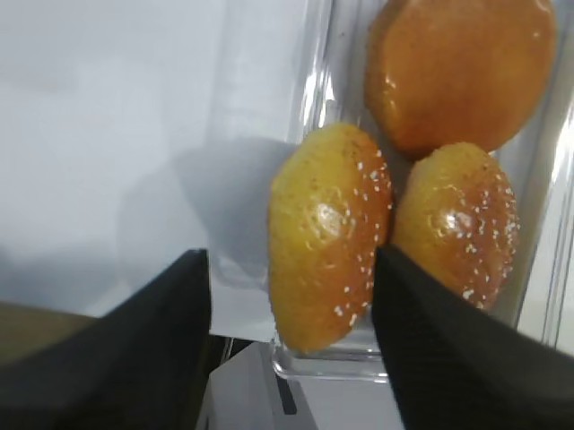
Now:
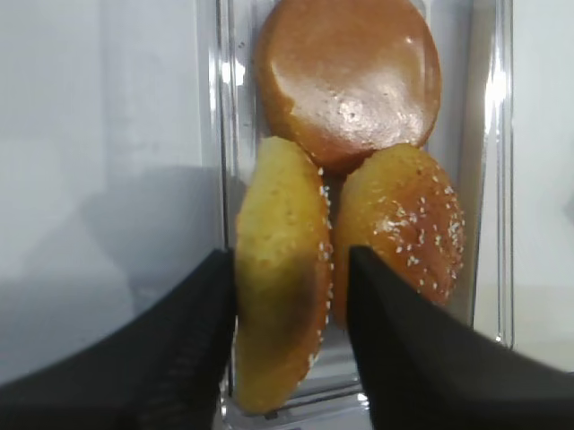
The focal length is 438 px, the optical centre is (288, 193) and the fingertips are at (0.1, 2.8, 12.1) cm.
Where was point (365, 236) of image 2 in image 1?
[428, 218]
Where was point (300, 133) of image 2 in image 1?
[391, 115]
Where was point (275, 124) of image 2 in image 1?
[372, 101]
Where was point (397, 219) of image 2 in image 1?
[461, 206]
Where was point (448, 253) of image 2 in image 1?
[503, 251]
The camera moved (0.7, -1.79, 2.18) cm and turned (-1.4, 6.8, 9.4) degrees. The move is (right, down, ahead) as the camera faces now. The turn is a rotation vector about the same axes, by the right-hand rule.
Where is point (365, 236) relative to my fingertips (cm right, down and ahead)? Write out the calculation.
In image 1: (428, 218)
Lens distortion: small
With the camera's turn undone = (428, 218) rotated by (1.4, -6.8, -9.4) degrees = (374, 188)
Shift in y = 188 - 236 = -48 px
Pixels from centre = 188 - 193 = -5 px
Depth = (focal length · move down - pixels from centre · move ahead) / shift = (438 · (-1.79) - (-5) · 2.18) / (-48) = (-784.02 - (-10.9)) / (-48) = -773.12 / (-48) = 16.1 cm
Right of the camera = (x - centre x) · depth / focal length = (365 - 288) · 16.1 / 438 = 2.8 cm
Down from the camera = (y - centre y) · depth / focal length = (236 - 193) · 16.1 / 438 = 1.6 cm
From the fingertips = (right, down, depth) - fingertips = (2.8, 1.6, 16.1) - (0.1, 2.8, 12.1) = (2.7, -1.2, 4.0) cm
Would the fingertips close on that exact spot? no
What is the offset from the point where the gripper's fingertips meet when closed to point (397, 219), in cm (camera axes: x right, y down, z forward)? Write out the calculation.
In image 1: (461, 206)
Lens distortion: small
With the camera's turn undone = (461, 206) rotated by (1.4, -6.8, -9.4) degrees = (403, 172)
Shift in y = 172 - 219 = -47 px
Pixels from centre = 172 - 193 = -21 px
Depth = (focal length · move down - pixels from centre · move ahead) / shift = (438 · (-1.79) - (-21) · 2.18) / (-47) = (-784.02 - (-45.78)) / (-47) = -738.24 / (-47) = 15.7 cm
Right of the camera = (x - centre x) · depth / focal length = (397 - 288) · 15.7 / 438 = 3.9 cm
Down from the camera = (y - centre y) · depth / focal length = (219 - 193) · 15.7 / 438 = 0.9 cm
From the fingertips = (right, down, depth) - fingertips = (3.9, 0.9, 15.7) - (0.1, 2.8, 12.1) = (3.8, -1.9, 3.6) cm
Would the fingertips close on that exact spot? no
